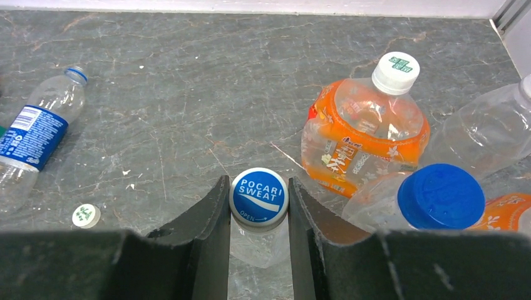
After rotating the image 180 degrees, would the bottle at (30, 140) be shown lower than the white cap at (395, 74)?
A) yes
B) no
B)
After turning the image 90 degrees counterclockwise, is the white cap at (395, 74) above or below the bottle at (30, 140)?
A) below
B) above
B)
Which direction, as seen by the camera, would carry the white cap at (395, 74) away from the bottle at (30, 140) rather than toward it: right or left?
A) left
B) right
B)
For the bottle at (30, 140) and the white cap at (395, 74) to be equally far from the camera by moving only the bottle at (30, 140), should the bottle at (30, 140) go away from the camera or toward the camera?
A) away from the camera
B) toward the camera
B)
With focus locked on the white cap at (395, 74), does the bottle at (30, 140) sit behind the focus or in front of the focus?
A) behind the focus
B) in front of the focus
A)
